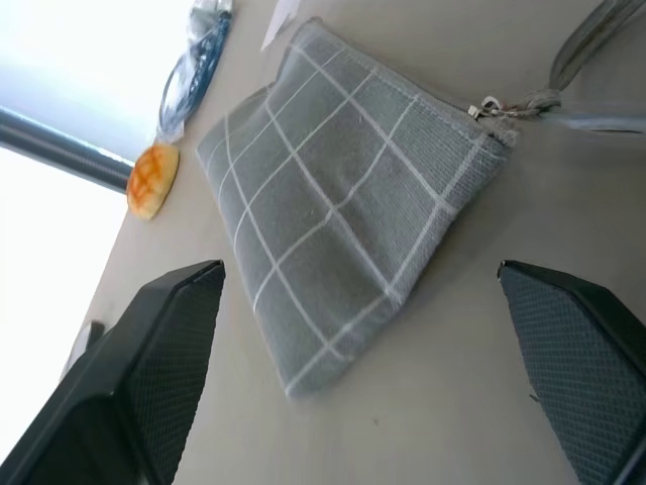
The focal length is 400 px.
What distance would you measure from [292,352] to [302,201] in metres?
0.07

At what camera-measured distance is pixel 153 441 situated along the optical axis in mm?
62

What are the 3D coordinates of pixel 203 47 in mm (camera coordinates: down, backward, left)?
(-279, -551, 170)

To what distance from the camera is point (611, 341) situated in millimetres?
63

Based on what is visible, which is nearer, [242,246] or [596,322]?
[596,322]

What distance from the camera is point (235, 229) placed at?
23.1cm

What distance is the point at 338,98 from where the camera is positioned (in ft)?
0.66

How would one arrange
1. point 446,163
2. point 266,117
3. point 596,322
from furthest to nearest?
point 266,117
point 446,163
point 596,322

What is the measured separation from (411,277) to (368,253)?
22 millimetres

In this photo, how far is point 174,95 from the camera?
0.56 m

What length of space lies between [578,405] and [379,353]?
0.10 metres

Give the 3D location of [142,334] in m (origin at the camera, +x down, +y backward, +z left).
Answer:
(0.014, -0.062, 0.029)

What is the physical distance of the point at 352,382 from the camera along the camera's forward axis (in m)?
0.17

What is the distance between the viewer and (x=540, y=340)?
8.3cm

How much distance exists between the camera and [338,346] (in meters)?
0.16

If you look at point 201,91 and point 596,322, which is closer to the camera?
point 596,322

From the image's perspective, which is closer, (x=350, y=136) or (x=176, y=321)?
(x=176, y=321)

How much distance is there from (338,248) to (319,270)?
0.042 feet

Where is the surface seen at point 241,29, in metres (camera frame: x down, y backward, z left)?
(-0.282, -0.511, 0.108)

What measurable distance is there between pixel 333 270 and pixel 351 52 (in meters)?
0.12

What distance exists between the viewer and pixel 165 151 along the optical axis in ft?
1.71

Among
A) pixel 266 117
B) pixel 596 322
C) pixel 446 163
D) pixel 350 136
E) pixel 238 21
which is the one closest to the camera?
pixel 596 322

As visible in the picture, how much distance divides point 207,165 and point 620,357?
271mm
